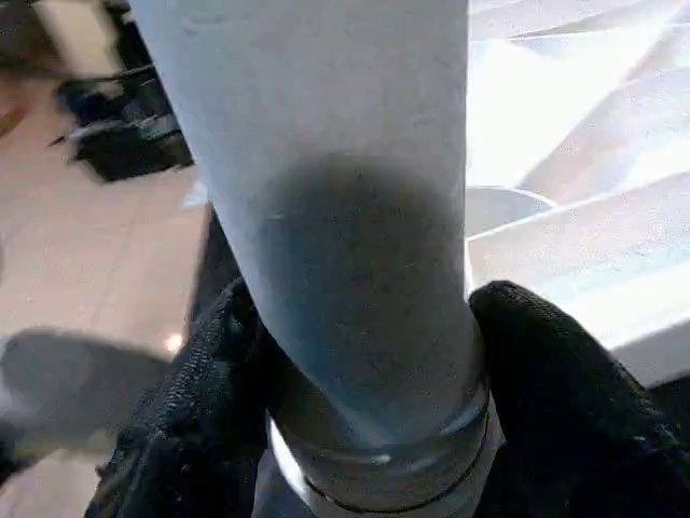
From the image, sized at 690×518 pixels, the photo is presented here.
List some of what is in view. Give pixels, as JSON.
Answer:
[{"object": "leg", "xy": [346, 215]}]

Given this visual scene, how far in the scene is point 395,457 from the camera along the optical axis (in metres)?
0.084
